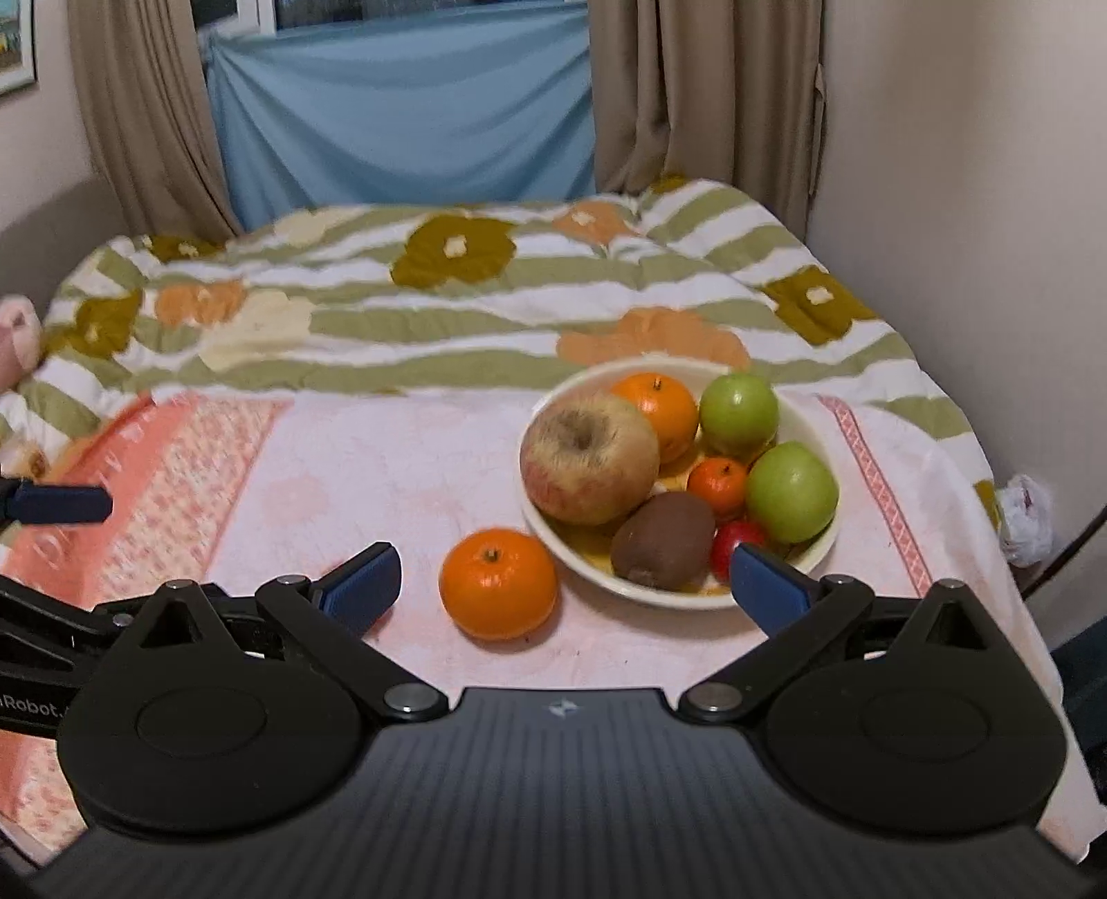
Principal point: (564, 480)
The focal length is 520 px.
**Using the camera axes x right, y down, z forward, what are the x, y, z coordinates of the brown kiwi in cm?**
(5.0, 5.8, 24.2)

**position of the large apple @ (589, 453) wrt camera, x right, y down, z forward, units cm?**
(1.4, 1.3, 25.0)

